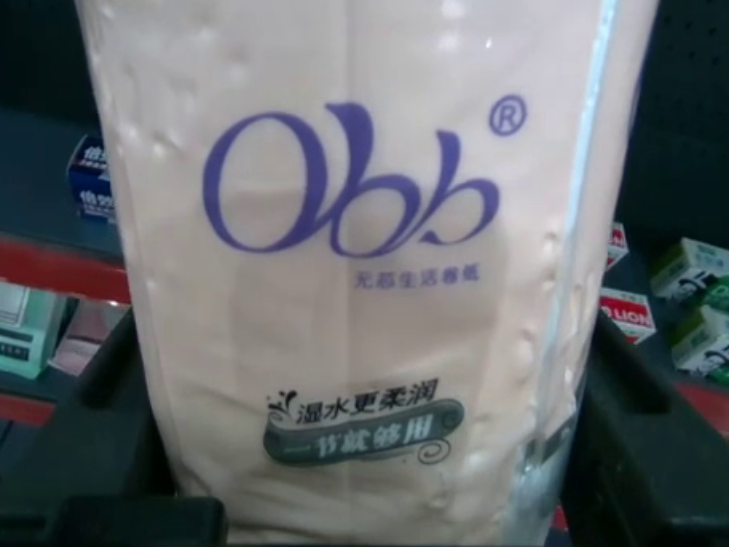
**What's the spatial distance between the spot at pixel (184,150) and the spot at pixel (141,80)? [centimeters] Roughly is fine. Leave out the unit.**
1

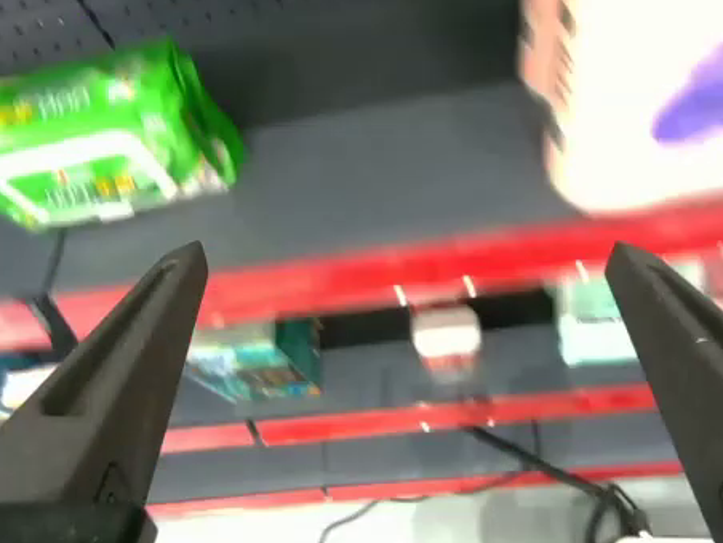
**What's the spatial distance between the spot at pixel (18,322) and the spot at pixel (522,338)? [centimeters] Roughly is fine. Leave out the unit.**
58

